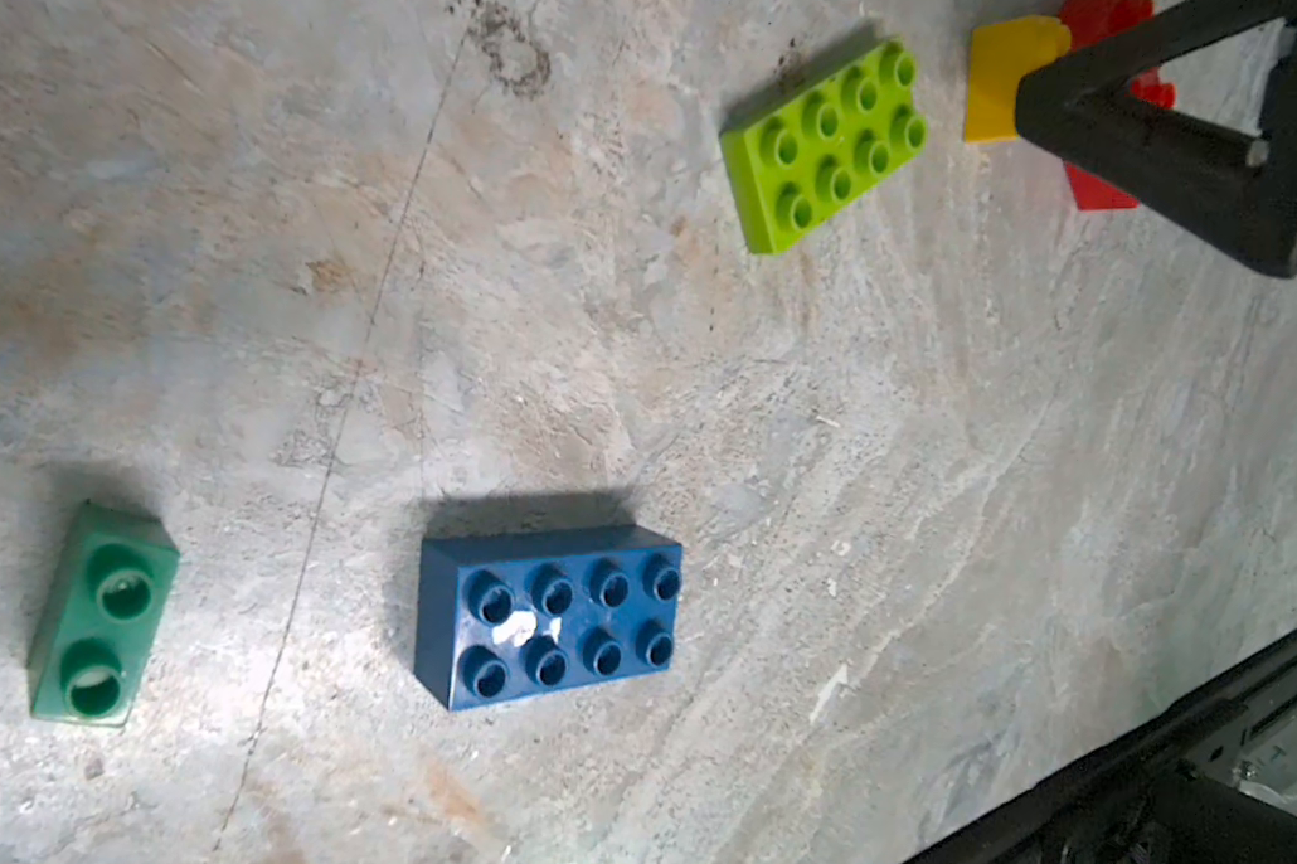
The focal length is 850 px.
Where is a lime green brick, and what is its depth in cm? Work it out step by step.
Position in the image: (843, 131)
Edge pixels: (796, 93), (858, 198)
Apparent size = sqrt((858 - 796)**2 + (198 - 93)**2) = 122 px
Real size ~ 3.1 cm
Depth = focal length * real size / apparent size = 850 * 3.1 / 122 = 21.6 cm
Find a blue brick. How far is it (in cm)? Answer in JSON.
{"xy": [540, 610], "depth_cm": 18.8}
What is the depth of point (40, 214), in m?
0.144
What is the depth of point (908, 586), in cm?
29.6
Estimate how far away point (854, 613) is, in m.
0.283
